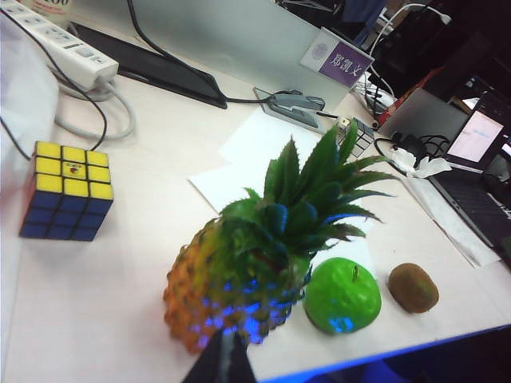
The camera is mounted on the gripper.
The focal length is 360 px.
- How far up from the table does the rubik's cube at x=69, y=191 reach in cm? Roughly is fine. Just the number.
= 6
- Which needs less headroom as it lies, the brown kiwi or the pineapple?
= brown kiwi
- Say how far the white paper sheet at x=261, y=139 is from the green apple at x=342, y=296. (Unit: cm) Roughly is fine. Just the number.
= 35
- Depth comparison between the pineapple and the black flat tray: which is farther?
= black flat tray
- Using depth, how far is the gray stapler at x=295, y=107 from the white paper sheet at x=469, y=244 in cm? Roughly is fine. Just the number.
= 51
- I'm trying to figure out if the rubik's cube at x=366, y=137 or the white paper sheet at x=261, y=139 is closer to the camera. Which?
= white paper sheet
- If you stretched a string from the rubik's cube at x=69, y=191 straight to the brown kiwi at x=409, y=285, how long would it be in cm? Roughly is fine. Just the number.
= 44
